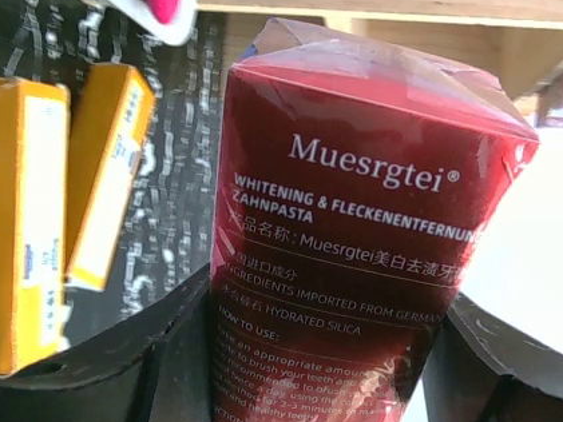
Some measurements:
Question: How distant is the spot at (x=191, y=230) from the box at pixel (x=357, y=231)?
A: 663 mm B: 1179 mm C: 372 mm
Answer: A

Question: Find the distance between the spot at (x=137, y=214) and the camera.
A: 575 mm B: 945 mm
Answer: A

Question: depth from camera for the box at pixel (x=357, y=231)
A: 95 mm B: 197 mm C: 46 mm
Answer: A

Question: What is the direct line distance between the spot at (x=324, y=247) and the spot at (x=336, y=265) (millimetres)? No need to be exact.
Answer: 4 mm.

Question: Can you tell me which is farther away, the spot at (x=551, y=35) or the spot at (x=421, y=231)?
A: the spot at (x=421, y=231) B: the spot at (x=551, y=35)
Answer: B

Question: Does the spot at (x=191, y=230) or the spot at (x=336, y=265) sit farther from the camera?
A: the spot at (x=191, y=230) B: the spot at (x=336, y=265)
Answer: A

